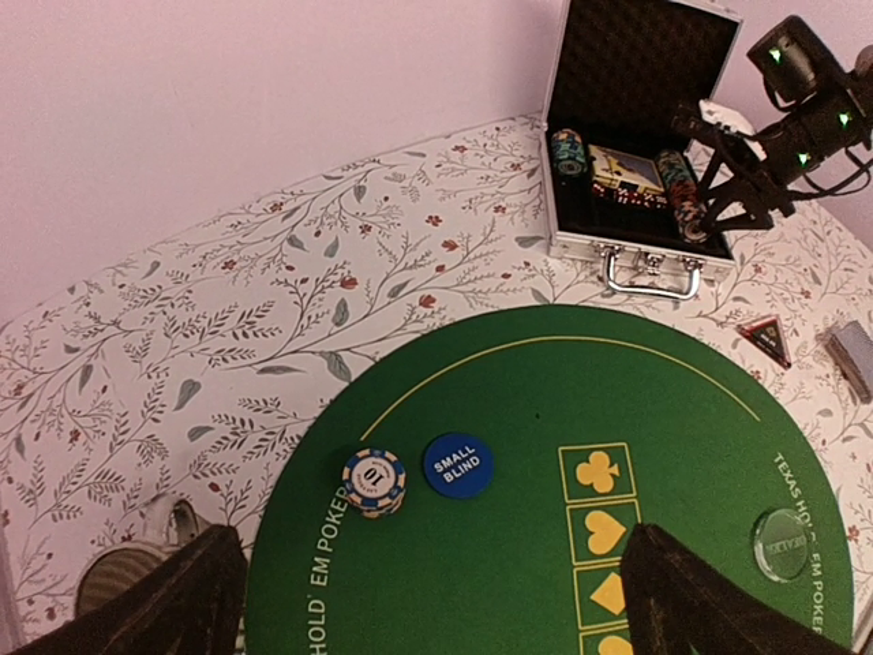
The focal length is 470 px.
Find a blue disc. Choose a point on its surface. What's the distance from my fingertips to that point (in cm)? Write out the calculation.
Where the fingertips would meet: pixel (433, 556), depth ~ 9.4 cm
Blue disc: pixel (459, 460), depth ~ 31.4 cm
Forward = object depth - fingertip depth = 31.4 - 9.4 = 22.0 cm
Right of the fingertips ~ 1.8 cm
Down from the fingertips ~ 4.5 cm
Straight-line distance = sqrt(forward**2 + right**2 + down**2) = sqrt(22.0**2 + 1.8**2 + 4.5**2) = 22.5 cm
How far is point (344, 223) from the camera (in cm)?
46.5
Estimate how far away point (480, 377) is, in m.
0.360
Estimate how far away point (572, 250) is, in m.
0.434
